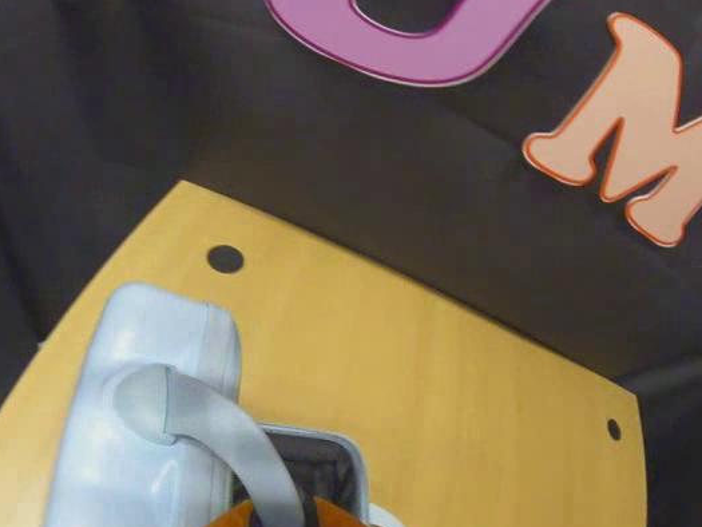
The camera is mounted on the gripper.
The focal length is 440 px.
distance camera point [657, 385] Approximately 73.0 cm.
whats closer to the camera point [429, 331] or point [146, 42] Point [146, 42].
How far is point [548, 103] away from point [264, 323]? Approximately 48.0 cm.
Report the point-to-point distance between point [657, 385] and point [146, 42]. Approximately 114.8 cm.
